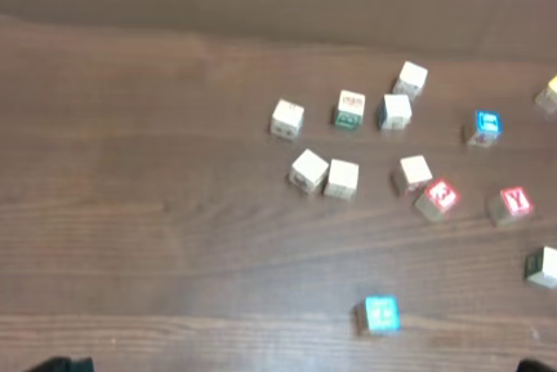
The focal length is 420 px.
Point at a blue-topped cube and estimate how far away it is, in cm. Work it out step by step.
Location: (379, 315)
Opposite edges: (362, 314), (399, 314)
Span in the image = 399 - 362 = 37 px
True span ≈ 3.5 cm
Distance from the camera = focal length * true span / span in the image = 420 * 3.5 / 37 = 39.7 cm
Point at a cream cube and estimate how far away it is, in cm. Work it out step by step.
Location: (307, 172)
Opposite edges: (297, 186), (318, 157)
Span in the image = sqrt((318 - 297)^2 + (186 - 157)^2) = 36 px
True span ≈ 4.0 cm
Distance from the camera = focal length * true span / span in the image = 420 * 4.0 / 36 = 46.7 cm
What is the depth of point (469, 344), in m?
0.428
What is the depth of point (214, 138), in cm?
49.7
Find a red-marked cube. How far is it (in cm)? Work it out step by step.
Location: (436, 202)
Opposite edges: (425, 217), (449, 185)
Span in the image = sqrt((449 - 425)^2 + (217 - 185)^2) = 40 px
True span ≈ 4.4 cm
Distance from the camera = focal length * true span / span in the image = 420 * 4.4 / 40 = 46.2 cm
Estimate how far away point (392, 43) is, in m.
0.585
